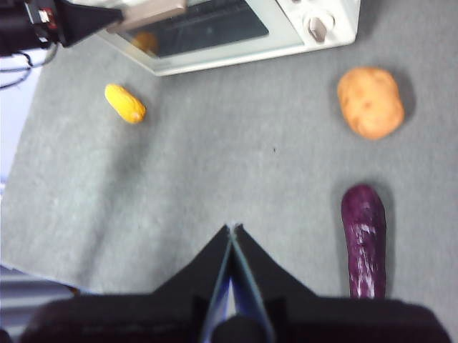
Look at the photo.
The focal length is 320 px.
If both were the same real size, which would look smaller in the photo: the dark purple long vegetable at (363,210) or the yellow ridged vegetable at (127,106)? the yellow ridged vegetable
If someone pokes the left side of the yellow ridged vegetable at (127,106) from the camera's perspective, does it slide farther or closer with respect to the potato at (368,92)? closer
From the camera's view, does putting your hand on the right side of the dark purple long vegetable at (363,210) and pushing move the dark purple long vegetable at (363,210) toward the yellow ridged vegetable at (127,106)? yes
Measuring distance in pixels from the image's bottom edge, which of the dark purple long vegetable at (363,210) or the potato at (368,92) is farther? the potato
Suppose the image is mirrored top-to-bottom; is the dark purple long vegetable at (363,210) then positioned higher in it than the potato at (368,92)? yes
